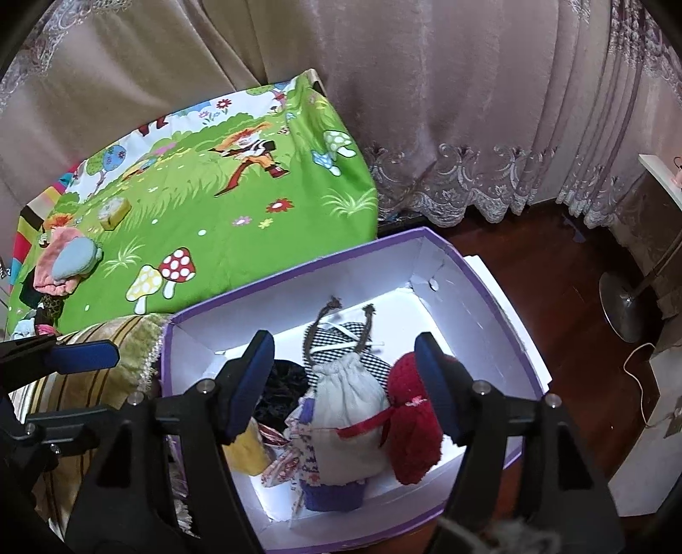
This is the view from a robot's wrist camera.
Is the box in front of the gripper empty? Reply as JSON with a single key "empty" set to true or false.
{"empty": false}

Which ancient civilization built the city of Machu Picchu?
Machu Picchu was built by the Inca civilization.

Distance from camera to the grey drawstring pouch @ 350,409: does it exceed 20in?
No.

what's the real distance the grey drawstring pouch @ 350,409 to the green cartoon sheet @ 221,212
~11.4in.

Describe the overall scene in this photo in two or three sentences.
A black gripper reaches over an open white box with purple edges that holds a pale drawstring pouch, a fuzzy red item and other bits of fabric. Behind it, a bright green cartoon-print sheet covers a surface with a few small items on it. Long greyish-mauve curtains hang at the back, and a dark reddish-brown floor shows on the right.

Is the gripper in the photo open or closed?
It is open.

